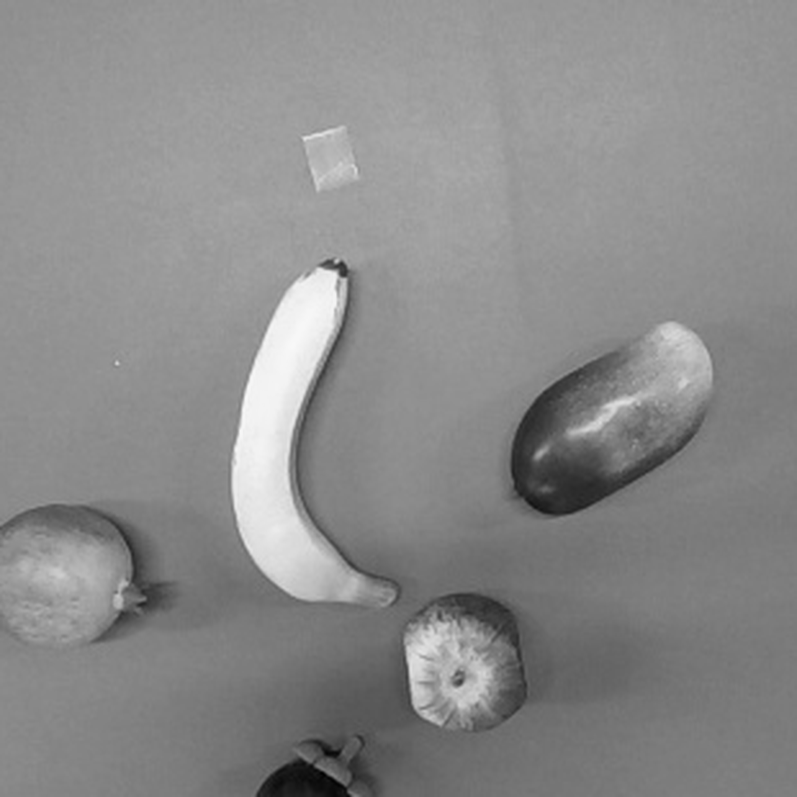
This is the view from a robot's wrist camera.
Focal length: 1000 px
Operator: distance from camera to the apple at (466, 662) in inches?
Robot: 20.0 in.
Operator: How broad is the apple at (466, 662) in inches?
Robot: I'd say 2.4 in.
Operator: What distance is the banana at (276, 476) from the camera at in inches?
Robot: 20.6 in.
